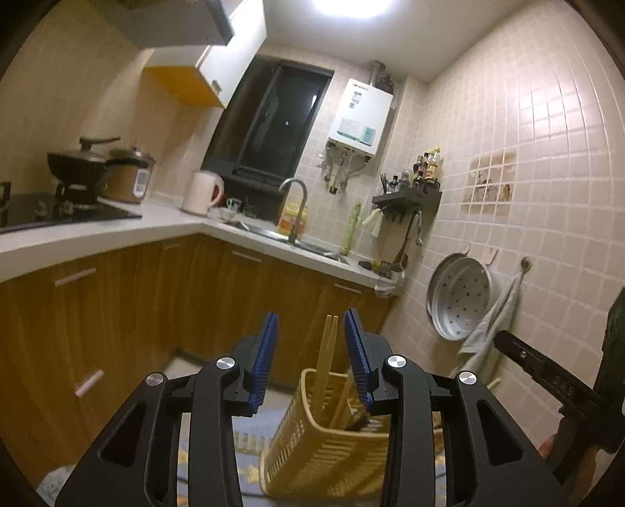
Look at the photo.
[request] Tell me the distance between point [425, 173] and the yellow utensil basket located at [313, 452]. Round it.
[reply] 124 centimeters.
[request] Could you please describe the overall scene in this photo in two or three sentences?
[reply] This is a kitchen with wood-look cabinets, a pale countertop and tiled walls, seen from behind a dark gripper with blue-padded fingers. A stove with a pan, a pink kettle and a sink with a curved faucet run along the counter, and a white wall-mounted appliance with pipes hangs beside a dark window. On the right wall there are a shelf of bottles, a hanging colander and a cloth.
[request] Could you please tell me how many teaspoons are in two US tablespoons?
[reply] There are six teaspoons in two US tablespoons.
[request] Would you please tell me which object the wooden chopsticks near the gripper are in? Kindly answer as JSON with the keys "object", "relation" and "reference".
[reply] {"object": "wooden chopsticks", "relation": "in", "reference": "yellow basket"}
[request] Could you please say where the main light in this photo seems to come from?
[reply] The main light comes from a bright, overexposed lamp on the ceiling.
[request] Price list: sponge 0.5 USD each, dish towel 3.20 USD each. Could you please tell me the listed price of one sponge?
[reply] One sponge is listed at 0.5 USD.
